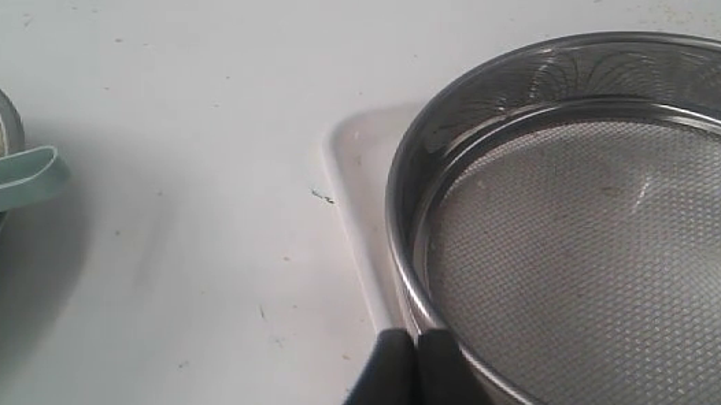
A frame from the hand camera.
**Question:** tool tip to the pale teal spoon handle, distance please
A. 48.6 centimetres
B. 31.3 centimetres
C. 20.1 centimetres
D. 13.0 centimetres
**Answer:** C. 20.1 centimetres

**Question:** tool tip to the sieve near <616, 205>, distance please
A. 22.1 centimetres
B. 34.4 centimetres
**Answer:** A. 22.1 centimetres

